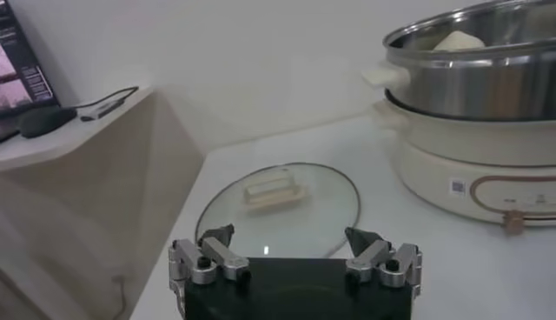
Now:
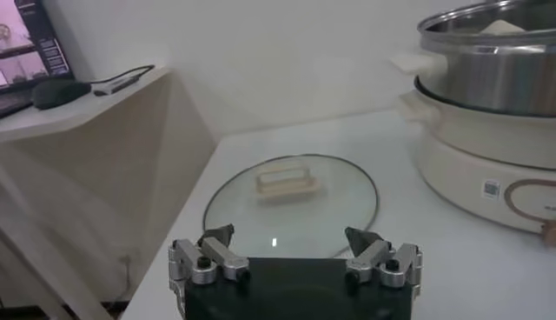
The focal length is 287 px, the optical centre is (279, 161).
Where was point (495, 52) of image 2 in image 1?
[450, 66]
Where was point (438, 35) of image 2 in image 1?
[400, 51]
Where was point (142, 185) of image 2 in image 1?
[132, 203]
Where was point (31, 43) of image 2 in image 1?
[13, 72]
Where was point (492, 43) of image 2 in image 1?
[446, 58]
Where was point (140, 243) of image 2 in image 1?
[133, 262]
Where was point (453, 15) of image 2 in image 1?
[415, 28]
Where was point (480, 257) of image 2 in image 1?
[454, 250]
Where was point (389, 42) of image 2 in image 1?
[362, 51]
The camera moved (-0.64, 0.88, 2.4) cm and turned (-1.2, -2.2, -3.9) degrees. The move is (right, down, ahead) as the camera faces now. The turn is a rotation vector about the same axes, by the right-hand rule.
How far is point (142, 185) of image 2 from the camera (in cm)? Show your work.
In image 1: (132, 203)
Lens distortion: small
Without the rotation = (132, 203) rotated by (1.2, 2.2, 3.9) degrees = (144, 187)
Parallax in x = 144 − 142 = 2 px, too small to triangulate
Depth ≈ 87.8 cm
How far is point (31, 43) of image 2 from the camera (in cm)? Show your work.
In image 1: (13, 72)
Lens distortion: small
Without the rotation = (13, 72) rotated by (1.2, 2.2, 3.9) degrees = (38, 51)
Parallax in y = 51 − 43 = 8 px, too small to triangulate
Depth ≈ 65.3 cm
